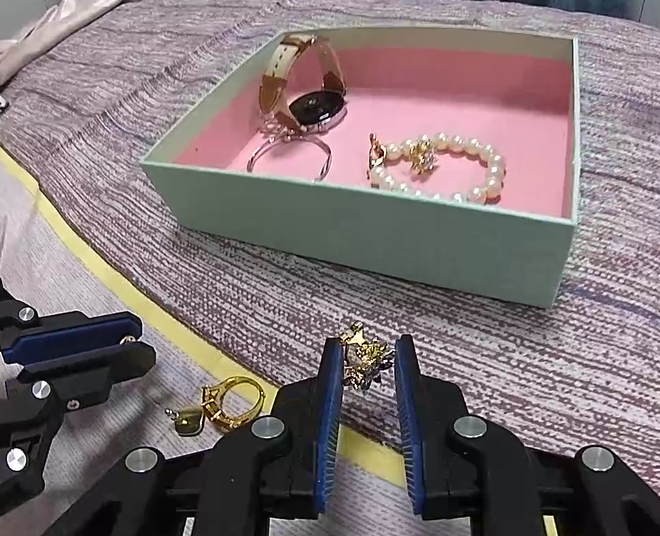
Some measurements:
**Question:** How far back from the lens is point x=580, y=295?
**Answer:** The depth is 15 cm.

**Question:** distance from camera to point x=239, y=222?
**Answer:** That's 19 cm.

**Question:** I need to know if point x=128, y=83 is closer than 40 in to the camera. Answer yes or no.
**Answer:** Yes.

